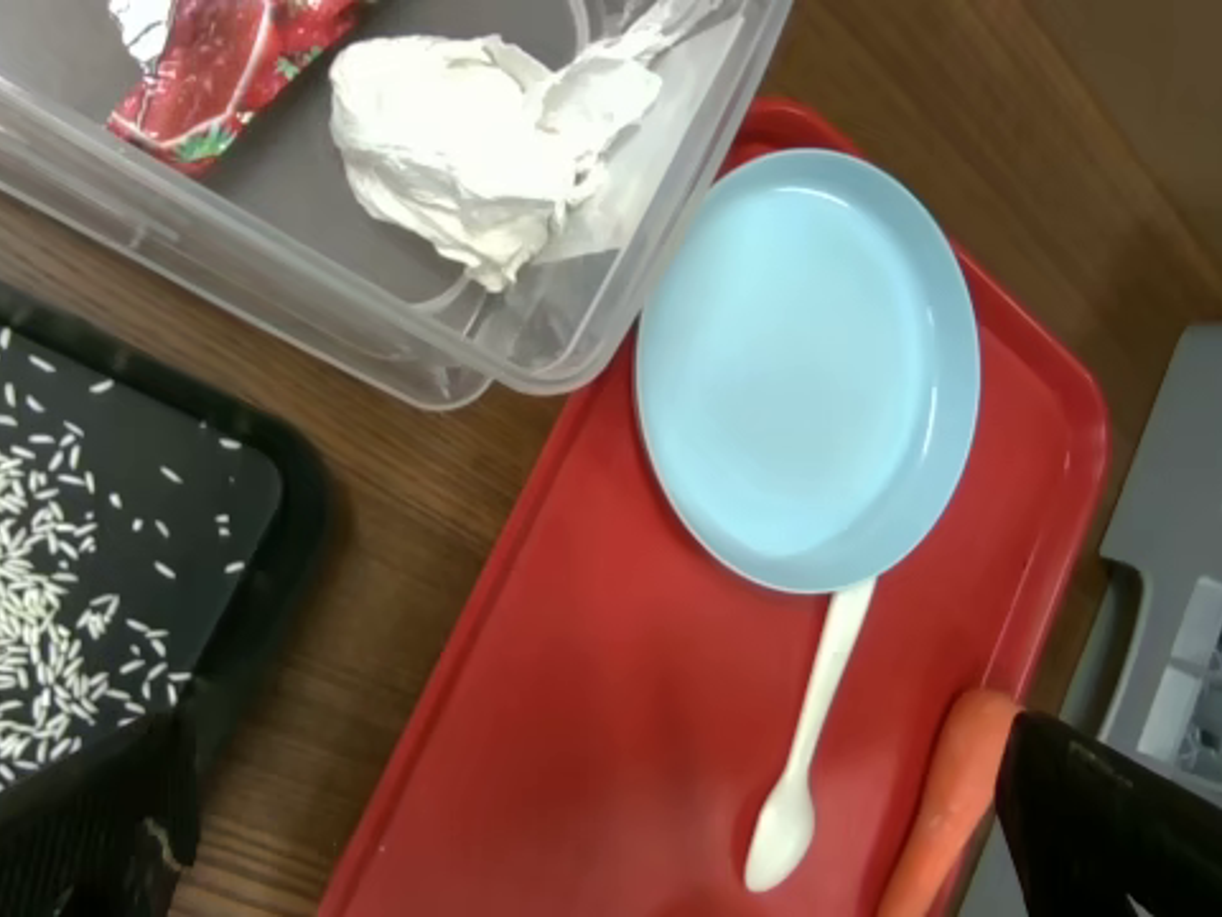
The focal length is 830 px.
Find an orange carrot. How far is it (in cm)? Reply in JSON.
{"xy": [955, 798], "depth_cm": 39.5}
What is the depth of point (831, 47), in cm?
36.7
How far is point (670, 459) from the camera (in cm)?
33.4
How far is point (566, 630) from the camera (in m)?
0.32
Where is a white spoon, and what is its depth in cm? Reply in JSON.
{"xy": [782, 839], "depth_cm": 36.6}
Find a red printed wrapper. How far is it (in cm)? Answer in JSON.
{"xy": [243, 42], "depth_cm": 24.5}
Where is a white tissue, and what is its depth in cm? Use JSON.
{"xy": [477, 136], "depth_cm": 24.0}
